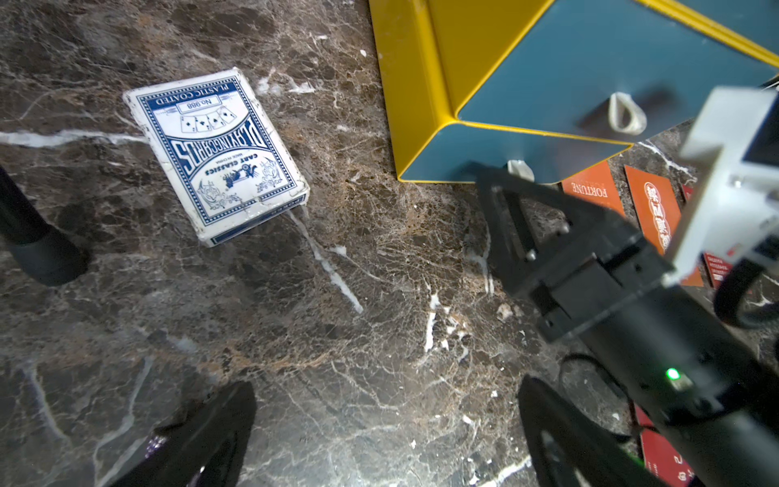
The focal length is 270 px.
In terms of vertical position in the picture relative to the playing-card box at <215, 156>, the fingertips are further down.
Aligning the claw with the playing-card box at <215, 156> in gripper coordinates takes 9.8 centimeters to the left and 5.5 centimeters up.
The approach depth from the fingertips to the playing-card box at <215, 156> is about 10.0 centimeters.
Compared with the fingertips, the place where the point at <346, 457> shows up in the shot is lower.
